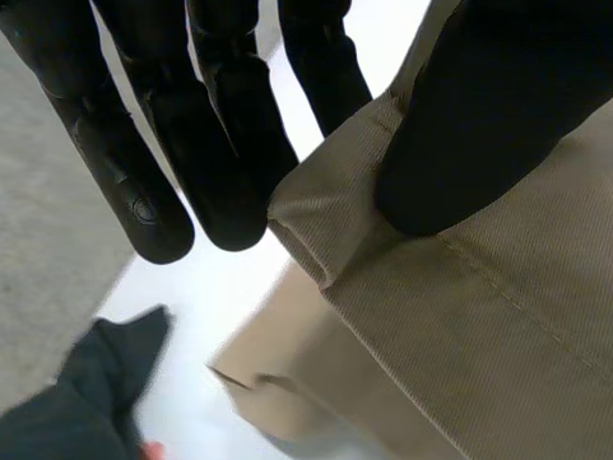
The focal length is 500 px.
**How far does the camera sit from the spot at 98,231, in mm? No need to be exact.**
622 millimeters.

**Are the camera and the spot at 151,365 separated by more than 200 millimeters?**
Yes.

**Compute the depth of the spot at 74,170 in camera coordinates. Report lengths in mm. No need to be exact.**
601 millimeters.

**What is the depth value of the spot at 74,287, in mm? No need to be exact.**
607 millimeters.

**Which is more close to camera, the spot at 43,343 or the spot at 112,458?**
The spot at 112,458.

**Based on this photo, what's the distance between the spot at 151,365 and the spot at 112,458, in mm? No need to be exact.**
119 millimeters.

